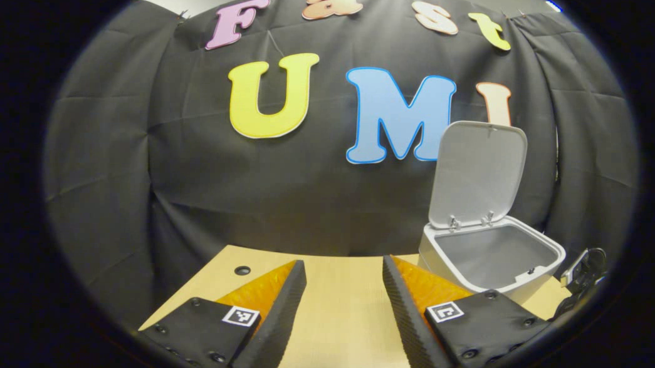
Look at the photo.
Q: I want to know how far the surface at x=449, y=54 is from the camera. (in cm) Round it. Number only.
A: 52
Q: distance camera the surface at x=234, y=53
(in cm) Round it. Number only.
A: 60
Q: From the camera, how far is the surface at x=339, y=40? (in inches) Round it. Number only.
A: 22
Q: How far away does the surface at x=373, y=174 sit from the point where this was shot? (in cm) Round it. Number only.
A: 64
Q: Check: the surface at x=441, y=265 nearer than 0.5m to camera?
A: Yes
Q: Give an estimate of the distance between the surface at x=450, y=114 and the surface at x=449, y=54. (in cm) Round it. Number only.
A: 31
